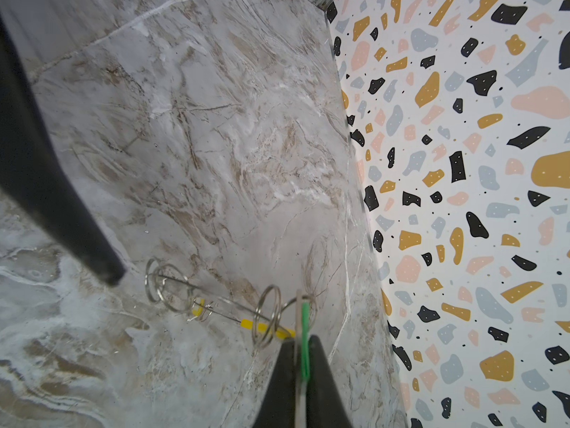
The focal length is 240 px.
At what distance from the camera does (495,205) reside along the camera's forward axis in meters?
0.40

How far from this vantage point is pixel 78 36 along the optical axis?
290 millimetres

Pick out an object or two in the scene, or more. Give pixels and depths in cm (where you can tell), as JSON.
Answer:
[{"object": "yellow tag", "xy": [198, 307], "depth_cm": 30.6}, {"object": "thin wire keyring", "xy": [224, 313]}, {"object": "green tag", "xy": [304, 334], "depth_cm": 8.3}]

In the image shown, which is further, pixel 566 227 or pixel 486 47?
pixel 486 47

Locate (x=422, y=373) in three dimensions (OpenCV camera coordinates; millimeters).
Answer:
(301, 324, 505)

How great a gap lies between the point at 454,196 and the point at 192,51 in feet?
1.70

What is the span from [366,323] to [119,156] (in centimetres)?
49.2

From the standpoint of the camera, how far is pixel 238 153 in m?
0.39

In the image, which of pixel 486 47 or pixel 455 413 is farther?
pixel 455 413

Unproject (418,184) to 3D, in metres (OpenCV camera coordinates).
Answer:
(0.289, -0.060, 0.500)

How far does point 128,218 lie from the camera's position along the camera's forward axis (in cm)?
28.3

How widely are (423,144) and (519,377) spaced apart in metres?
0.42

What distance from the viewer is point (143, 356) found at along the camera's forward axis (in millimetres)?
265

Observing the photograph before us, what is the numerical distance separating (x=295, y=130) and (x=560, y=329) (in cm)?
53.5

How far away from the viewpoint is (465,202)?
1.425 ft

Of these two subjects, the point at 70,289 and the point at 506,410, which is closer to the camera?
the point at 70,289

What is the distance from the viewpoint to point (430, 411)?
49.4cm

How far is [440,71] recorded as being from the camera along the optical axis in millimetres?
453
